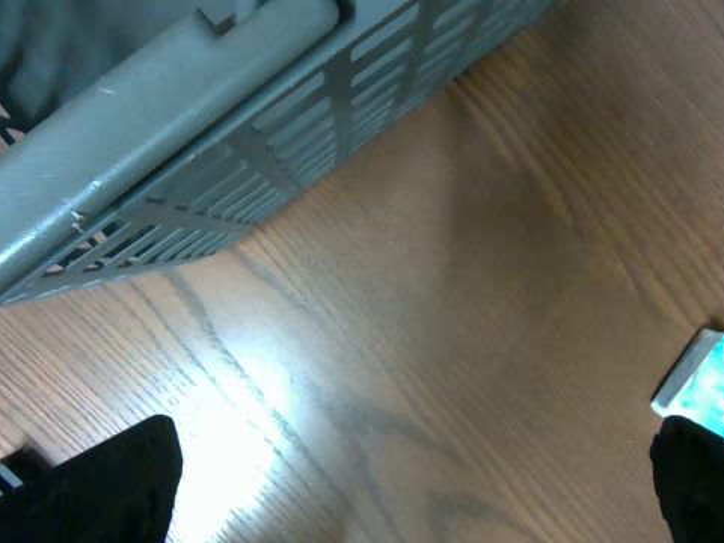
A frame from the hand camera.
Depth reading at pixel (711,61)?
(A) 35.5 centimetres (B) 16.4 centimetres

(A) 35.5 centimetres

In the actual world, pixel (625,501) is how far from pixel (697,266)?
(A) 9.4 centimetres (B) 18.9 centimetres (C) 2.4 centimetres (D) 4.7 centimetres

(B) 18.9 centimetres

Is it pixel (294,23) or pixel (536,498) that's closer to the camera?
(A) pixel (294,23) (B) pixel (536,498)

(A) pixel (294,23)

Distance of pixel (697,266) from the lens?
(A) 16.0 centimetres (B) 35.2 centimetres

(B) 35.2 centimetres

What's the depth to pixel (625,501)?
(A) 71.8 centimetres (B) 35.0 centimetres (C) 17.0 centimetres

(B) 35.0 centimetres

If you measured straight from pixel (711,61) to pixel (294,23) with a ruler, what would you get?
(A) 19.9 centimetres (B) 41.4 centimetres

(B) 41.4 centimetres

